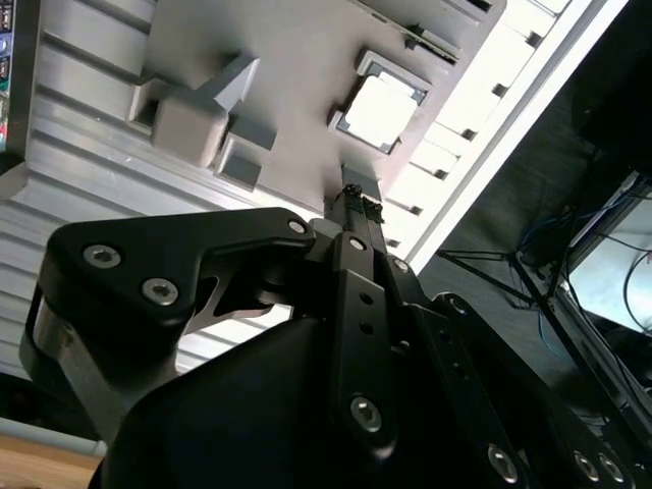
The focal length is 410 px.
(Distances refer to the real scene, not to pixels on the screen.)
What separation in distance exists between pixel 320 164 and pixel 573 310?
38.90 inches

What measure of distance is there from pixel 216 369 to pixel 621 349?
2.02 metres

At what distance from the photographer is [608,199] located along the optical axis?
1049 mm

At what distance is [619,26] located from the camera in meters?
1.03

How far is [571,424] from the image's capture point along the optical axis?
0.09m

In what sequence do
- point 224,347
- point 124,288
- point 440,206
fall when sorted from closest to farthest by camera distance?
point 124,288 → point 440,206 → point 224,347

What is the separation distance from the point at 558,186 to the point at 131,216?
50.87 inches

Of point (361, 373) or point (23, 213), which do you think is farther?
point (23, 213)

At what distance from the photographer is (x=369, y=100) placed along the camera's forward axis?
0.971 ft

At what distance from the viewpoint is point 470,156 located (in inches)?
13.46

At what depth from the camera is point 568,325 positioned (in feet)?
3.29

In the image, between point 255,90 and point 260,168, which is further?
point 260,168

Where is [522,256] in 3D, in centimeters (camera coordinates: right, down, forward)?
(68.0, 4.7, 138.4)

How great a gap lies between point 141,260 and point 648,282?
165.2 centimetres

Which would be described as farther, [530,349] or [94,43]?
[530,349]

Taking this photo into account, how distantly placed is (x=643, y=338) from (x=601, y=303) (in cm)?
42.4

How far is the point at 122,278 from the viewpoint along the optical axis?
0.07 m

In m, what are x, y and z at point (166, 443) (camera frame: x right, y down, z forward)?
(-0.021, 0.027, 0.053)

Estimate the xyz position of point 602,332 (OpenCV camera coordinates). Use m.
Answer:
(1.070, 0.347, 1.538)

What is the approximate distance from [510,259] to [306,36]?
115.5cm

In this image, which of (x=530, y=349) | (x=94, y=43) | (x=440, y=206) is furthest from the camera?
(x=530, y=349)

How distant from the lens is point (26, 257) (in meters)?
0.40

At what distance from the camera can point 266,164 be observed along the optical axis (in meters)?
0.34
